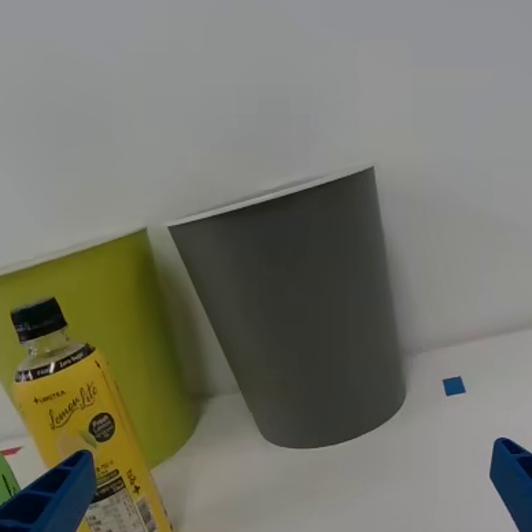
- To pick up the gray bin at <305, 317>, how wide is it across? (Unit: cm) Format: JSON
- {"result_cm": 16.8}
- Which has the larger distance to the camera, the light green bin at <99, 332> or the yellow bottle? Format: JSON
- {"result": "light green bin"}
